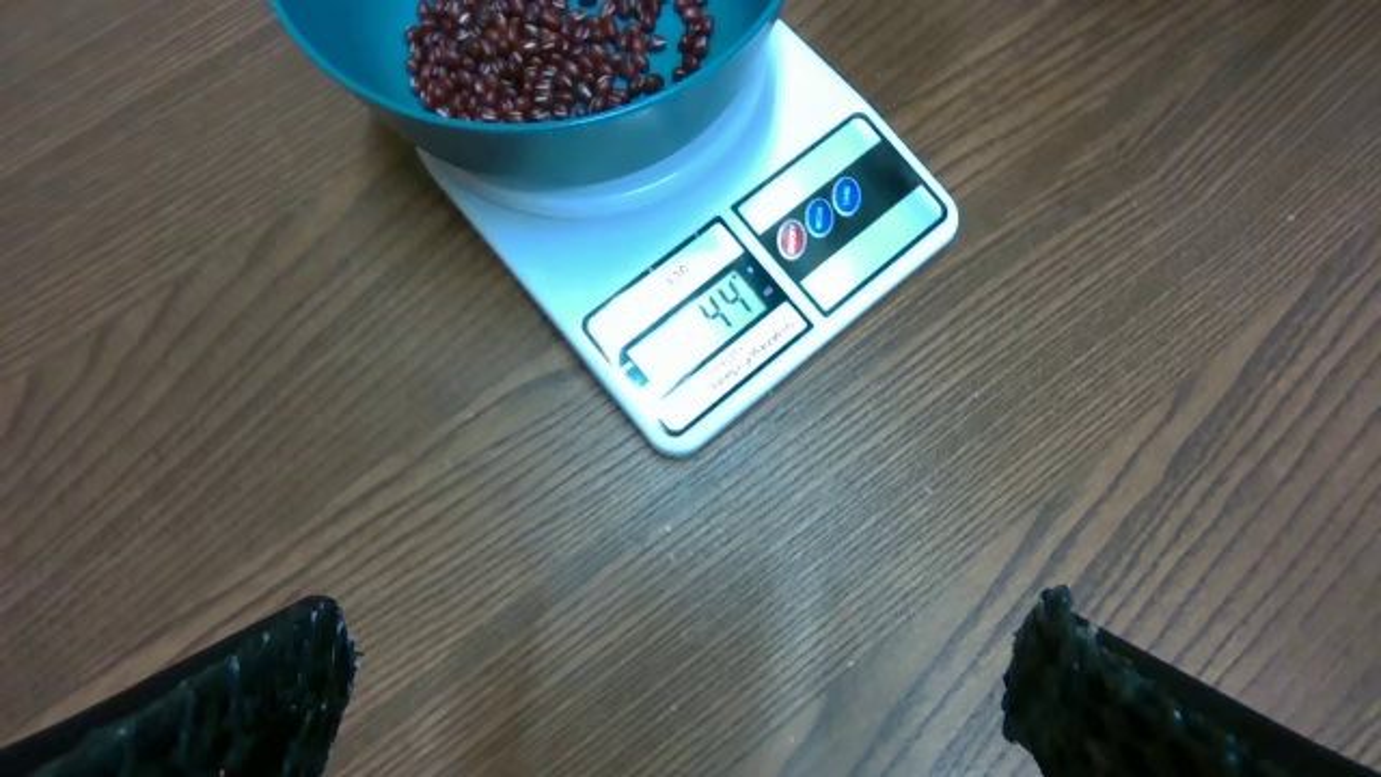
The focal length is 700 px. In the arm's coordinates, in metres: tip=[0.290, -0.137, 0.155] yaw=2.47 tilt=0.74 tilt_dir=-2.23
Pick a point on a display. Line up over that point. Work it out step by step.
Display: at (717, 314)
Spot straight below the gripper: (697, 610)
Offset right in the picture ≈ 0.008 m
Offset up in the picture ≈ 0.104 m
Picture right, in the arm's axes = (cos(yaw), sin(yaw)) = (cos(2.47), sin(2.47)) = (-0.783, 0.622)
Picture up, in the arm's axes = (-sin(yaw), cos(yaw)) = (-0.622, -0.783)
Move = offset right × picture right + offset up × picture up = 0.008 × (-0.783, 0.622) + 0.104 × (-0.622, -0.783) = (-0.071, -0.076) m
New position = tip + move = (0.290, -0.137) + (-0.071, -0.076) = (0.219, -0.213) m
Distance to move = √((-0.071)² + (-0.076)²) = 0.104 m
Lined up before moving (within 0.02 m)? 0.104 ≥ 0.02, so no
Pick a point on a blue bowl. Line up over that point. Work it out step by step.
Blue bowl: at (572, 152)
Spot straight below the gripper: (697, 610)
Offset right in the picture ≈ -0.036 m
Offset up in the picture ≈ 0.130 m
Picture right, in the arm's axes = (cos(yaw), sin(yaw)) = (cos(2.47), sin(2.47)) = (-0.783, 0.622)
Picture up, in the arm's axes = (-sin(yaw), cos(yaw)) = (-0.622, -0.783)
Move = offset right × picture right + offset up × picture up = -0.036 × (-0.783, 0.622) + 0.130 × (-0.622, -0.783) = (-0.053, -0.124) m
New position = tip + move = (0.290, -0.137) + (-0.053, -0.124) = (0.237, -0.261) m
Distance to move = √((-0.053)² + (-0.124)²) = 0.135 m
Lined up before moving (within 0.02 m)? 0.135 ≥ 0.02, so no
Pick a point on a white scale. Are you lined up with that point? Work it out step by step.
White scale: at (702, 266)
Spot straight below the gripper: (697, 610)
Offset right in the picture ≈ 0.002 m
Offset up in the picture ≈ 0.123 m
Picture right, in the arm's axes = (cos(yaw), sin(yaw)) = (cos(2.47), sin(2.47)) = (-0.783, 0.622)
Picture up, in the arm's axes = (-sin(yaw), cos(yaw)) = (-0.622, -0.783)
Move = offset right × picture right + offset up × picture up = 0.002 × (-0.783, 0.622) + 0.123 × (-0.622, -0.783) = (-0.078, -0.095) m
New position = tip + move = (0.290, -0.137) + (-0.078, -0.095) = (0.212, -0.232) m
Distance to move = √((-0.078)² + (-0.095)²) = 0.123 m
Lined up (within 0.02 m)? 0.123 ≥ 0.02, so no
